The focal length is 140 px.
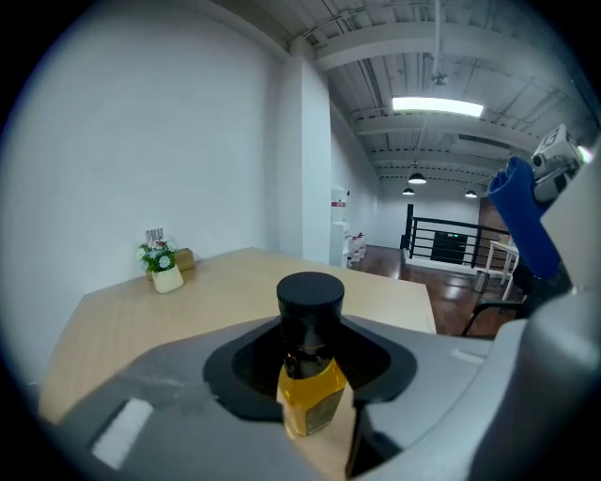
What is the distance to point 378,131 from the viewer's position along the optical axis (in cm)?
220.5

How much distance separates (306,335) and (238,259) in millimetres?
722

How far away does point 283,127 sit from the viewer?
978 millimetres

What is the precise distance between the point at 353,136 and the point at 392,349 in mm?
3491

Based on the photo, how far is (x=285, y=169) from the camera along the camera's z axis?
41.38 inches

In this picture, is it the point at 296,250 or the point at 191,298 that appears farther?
the point at 296,250

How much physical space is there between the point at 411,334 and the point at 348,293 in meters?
0.38

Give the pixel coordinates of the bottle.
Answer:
(310, 377)

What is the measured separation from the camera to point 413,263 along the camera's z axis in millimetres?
2456

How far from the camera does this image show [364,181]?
10.968 feet

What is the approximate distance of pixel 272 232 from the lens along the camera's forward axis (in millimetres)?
1155

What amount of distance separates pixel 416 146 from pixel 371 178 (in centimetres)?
162.5

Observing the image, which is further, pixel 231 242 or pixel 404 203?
pixel 404 203

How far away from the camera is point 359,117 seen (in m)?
2.22

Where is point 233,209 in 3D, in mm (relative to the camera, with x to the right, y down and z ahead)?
(-445, -212, 839)

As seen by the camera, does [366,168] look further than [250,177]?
Yes

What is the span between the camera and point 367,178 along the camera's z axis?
355.5 cm

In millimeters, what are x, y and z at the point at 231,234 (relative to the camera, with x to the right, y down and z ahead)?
(-460, -51, 852)
